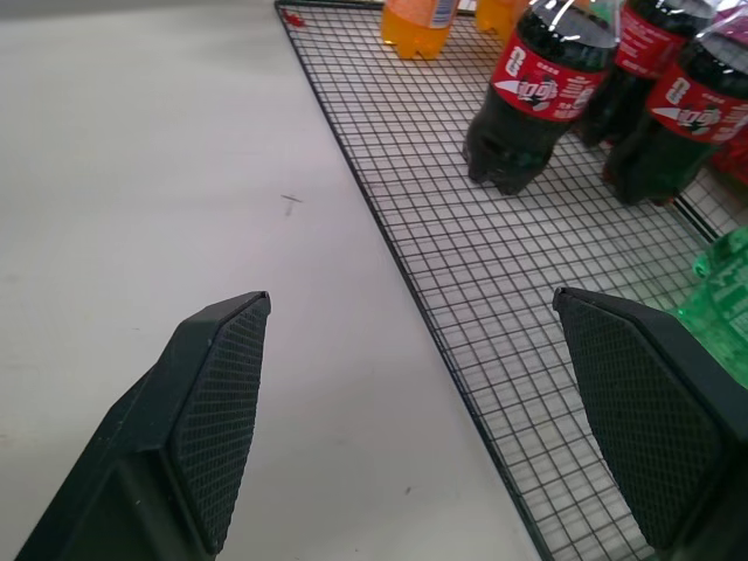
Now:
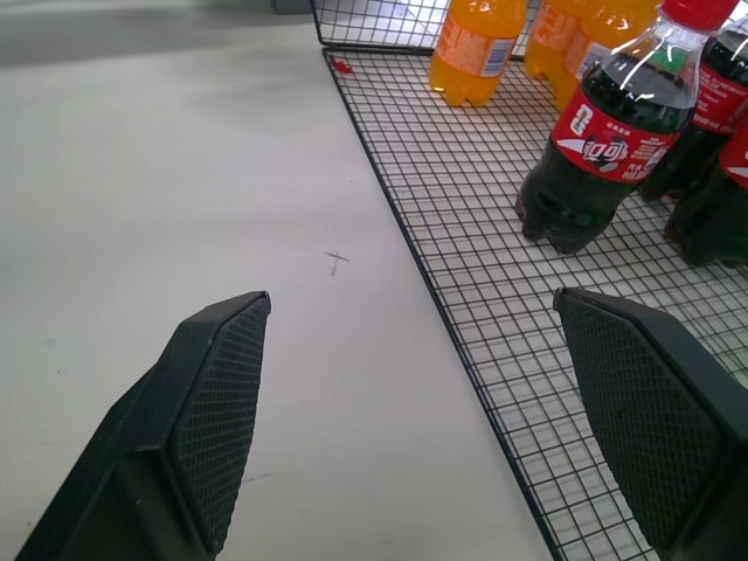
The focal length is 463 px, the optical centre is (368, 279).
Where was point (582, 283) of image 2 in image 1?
[524, 222]
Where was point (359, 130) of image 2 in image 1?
[311, 81]
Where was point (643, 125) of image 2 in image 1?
[569, 64]
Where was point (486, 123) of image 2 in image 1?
[437, 75]
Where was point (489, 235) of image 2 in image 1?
[439, 182]
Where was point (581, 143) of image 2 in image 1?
[516, 83]
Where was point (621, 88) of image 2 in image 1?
[550, 29]
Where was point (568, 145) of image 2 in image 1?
[505, 86]
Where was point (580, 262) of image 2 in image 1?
[522, 202]
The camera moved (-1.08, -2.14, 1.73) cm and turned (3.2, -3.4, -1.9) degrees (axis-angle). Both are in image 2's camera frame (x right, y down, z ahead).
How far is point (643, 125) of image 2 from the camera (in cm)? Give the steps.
In image 1: (569, 64)
Lens distortion: small
With the camera's turn undone = (569, 64) rotated by (-3.2, 3.4, 1.9) degrees = (604, 96)
Parallax in x = 604 − 643 = -39 px
Pixels from centre = 604 − 368 = 236 px
Depth = (focal length × move right − pixels from centre × move ahead) / parallax = (463 × (-1.08) − 236 × 1.73) / (-39) = (-500.04 − 408.28) / (-39) = -908.32 / (-39) = 23.3 cm
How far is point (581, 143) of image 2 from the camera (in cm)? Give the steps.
In image 1: (516, 83)
Lens distortion: small
With the camera's turn undone = (516, 83) rotated by (-3.2, 3.4, 1.9) degrees = (549, 114)
Parallax in x = 549 − 581 = -32 px
Pixels from centre = 549 − 368 = 181 px
Depth = (focal length × move right − pixels from centre × move ahead) / parallax = (463 × (-1.08) − 181 × 1.73) / (-32) = (-500.04 − 313.13) / (-32) = -813.17 / (-32) = 25.4 cm
